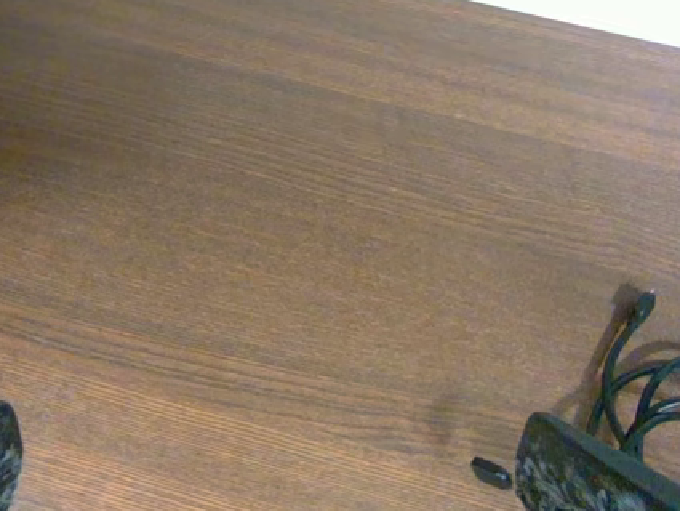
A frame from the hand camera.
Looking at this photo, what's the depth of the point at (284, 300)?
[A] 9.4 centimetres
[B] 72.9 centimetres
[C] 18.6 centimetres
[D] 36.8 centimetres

[D] 36.8 centimetres

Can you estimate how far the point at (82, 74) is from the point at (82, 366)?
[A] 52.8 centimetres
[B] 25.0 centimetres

[B] 25.0 centimetres

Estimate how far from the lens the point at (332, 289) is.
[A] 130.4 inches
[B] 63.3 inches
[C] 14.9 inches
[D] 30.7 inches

[C] 14.9 inches

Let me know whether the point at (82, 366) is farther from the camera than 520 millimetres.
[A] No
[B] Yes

[A] No

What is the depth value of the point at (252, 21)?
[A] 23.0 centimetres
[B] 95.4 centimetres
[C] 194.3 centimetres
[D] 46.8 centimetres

[D] 46.8 centimetres

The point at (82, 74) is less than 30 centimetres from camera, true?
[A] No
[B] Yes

[A] No

